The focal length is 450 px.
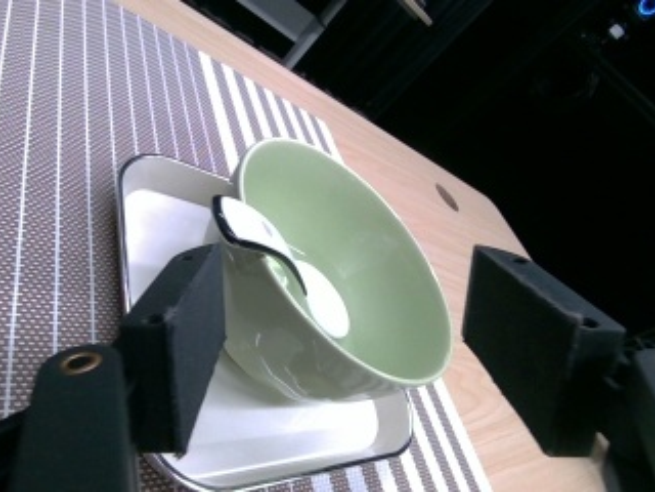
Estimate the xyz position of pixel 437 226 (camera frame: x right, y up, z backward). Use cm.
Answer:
(12.6, 2.2, -52.1)

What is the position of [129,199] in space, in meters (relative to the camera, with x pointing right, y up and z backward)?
(-0.093, 0.022, -0.204)

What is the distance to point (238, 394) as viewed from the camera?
18.6 cm

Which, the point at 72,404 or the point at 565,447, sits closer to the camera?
the point at 72,404

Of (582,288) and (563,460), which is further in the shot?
(582,288)

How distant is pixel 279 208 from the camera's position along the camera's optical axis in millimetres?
226

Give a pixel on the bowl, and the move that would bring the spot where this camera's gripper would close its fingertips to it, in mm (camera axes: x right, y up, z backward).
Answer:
(338, 277), offset (2, -10, -136)

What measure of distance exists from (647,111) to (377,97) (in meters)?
1.635

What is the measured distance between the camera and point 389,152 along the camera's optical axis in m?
0.567

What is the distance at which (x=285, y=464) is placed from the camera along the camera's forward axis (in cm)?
18.2

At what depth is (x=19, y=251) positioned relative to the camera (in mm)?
158

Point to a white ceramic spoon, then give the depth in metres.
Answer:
(326,308), 0.227 metres

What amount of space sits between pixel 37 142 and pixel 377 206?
0.543 ft

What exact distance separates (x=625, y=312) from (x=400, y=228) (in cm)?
139.7

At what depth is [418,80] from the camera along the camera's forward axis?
1.673 m

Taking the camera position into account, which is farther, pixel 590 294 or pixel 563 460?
pixel 590 294

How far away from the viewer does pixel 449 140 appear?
1.834 meters

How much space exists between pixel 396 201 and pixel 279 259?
1.122 feet

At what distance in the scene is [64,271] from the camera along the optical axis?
16.5 centimetres
